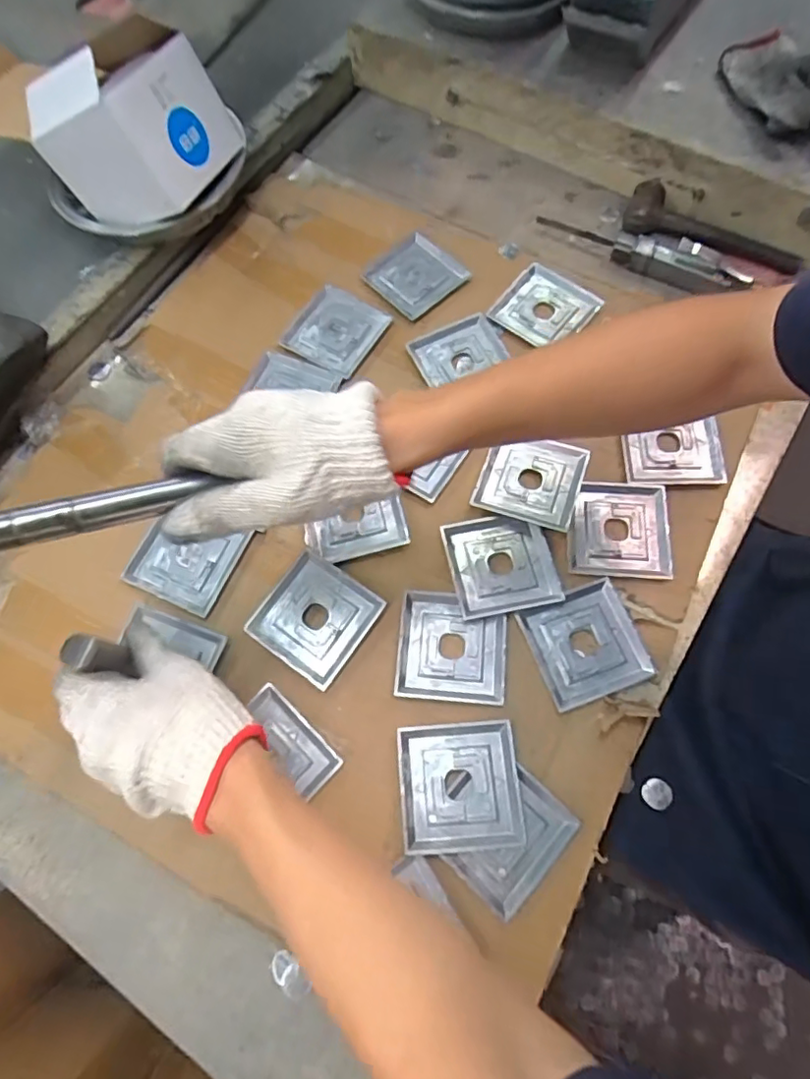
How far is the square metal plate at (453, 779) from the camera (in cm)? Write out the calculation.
Endpoints: (462, 723), (462, 853)
True size ≈ 10.0 cm
Size in the image = 853 − 723 = 130 px
Focal length ≈ 560 px
Distance from the camera = focal length × true size / size in the image = 560 × 10.0 / 130 = 43.1 cm
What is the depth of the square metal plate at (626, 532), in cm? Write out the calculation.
Endpoints: (567, 531), (670, 531)
True size ≈ 9.2 cm
Size in the image = 670 − 567 = 103 px
Distance from the camera = focal length × true size / size in the image = 560 × 9.2 / 103 = 50.0 cm
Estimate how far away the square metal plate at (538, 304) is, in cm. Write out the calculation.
Endpoints: (511, 284), (581, 330)
True size ≈ 8.8 cm
Size in the image = √((581 − 511)² + (330 − 284)²) = 84 px
Distance from the camera = focal length × true size / size in the image = 560 × 8.8 / 84 = 58.7 cm
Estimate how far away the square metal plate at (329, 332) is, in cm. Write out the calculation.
Endpoints: (301, 311), (372, 351)
True size ≈ 8.5 cm
Size in the image = √((372 − 301)² + (351 − 311)²) = 81 px
Distance from the camera = focal length × true size / size in the image = 560 × 8.5 / 81 = 58.8 cm
